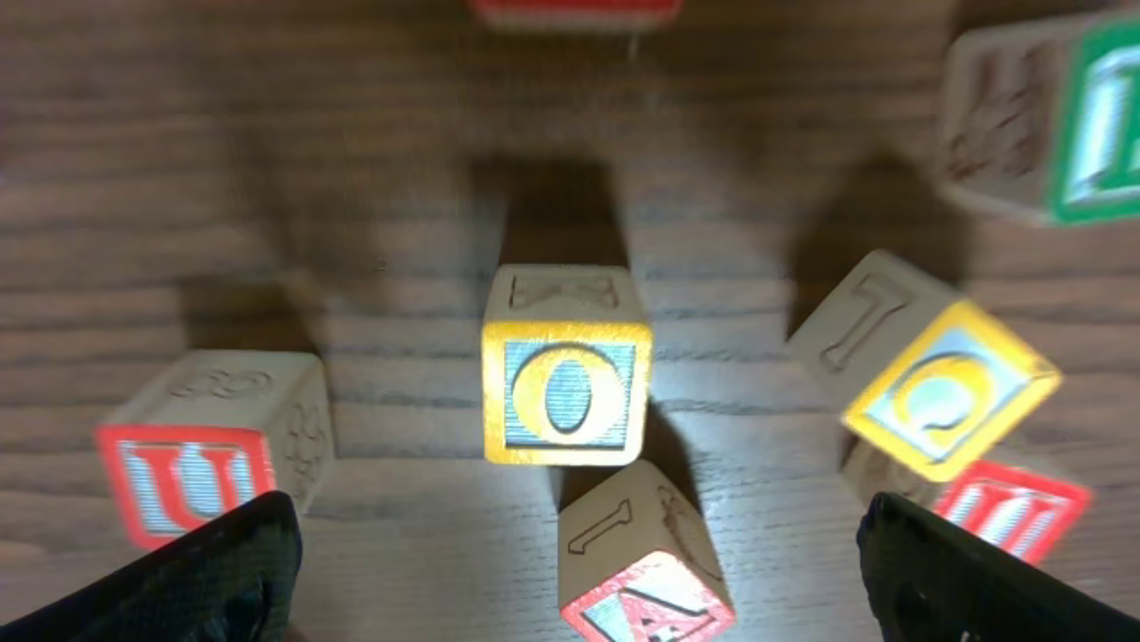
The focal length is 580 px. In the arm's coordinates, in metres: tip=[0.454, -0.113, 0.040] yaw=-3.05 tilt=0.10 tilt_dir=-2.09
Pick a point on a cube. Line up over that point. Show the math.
Cube: at (216, 439)
Going straight down, the gripper lands at: (564, 469)
Gap right in the image ~ -0.063 m
Gap up in the image ~ 0.007 m
Image right, in the arm's axes = (cos(yaw), sin(yaw)) = (cos(-3.05), sin(-3.05)) = (-0.996, -0.091)
Image up, in the arm's axes = (-sin(yaw), cos(yaw)) = (0.091, -0.996)
Move = gap right * image right + gap up * image up = -0.063 * (-0.996, -0.091) + 0.007 * (0.091, -0.996) = (0.063, -0.001) m
New position = tip + move = (0.454, -0.113) + (0.063, -0.001) = (0.517, -0.114) m
Distance to move = sqrt(0.063**2 + (-0.001)**2) = 0.063 m
Lined up to begin with (within 0.02 m)? 0.063 >= 0.02, so no
